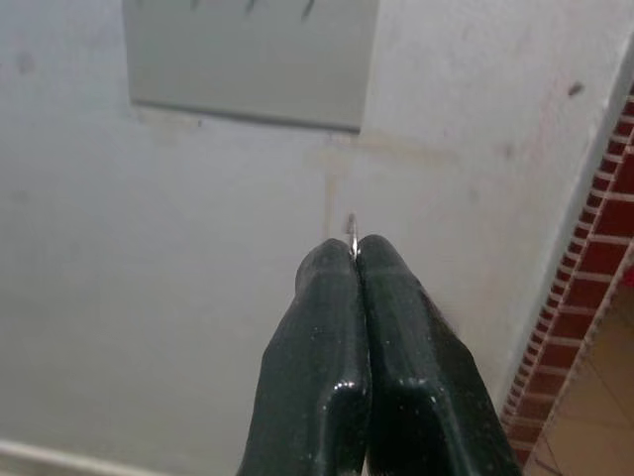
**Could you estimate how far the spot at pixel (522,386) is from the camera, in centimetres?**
approx. 58.1 centimetres

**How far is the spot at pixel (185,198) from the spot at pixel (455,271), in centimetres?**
approx. 38.9 centimetres

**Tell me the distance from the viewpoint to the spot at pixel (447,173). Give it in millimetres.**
approx. 499 millimetres

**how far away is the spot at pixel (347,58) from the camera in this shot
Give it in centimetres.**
approx. 46.5 centimetres

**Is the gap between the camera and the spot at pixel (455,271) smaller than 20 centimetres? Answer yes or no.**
no

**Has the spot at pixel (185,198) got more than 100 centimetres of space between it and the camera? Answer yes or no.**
no

